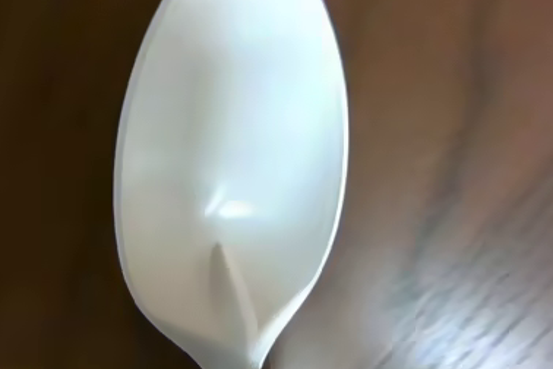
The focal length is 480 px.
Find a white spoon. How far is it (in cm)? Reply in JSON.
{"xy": [233, 129], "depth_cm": 7.7}
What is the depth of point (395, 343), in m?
0.095
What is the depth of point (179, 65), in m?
0.075
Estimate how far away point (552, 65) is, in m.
0.078
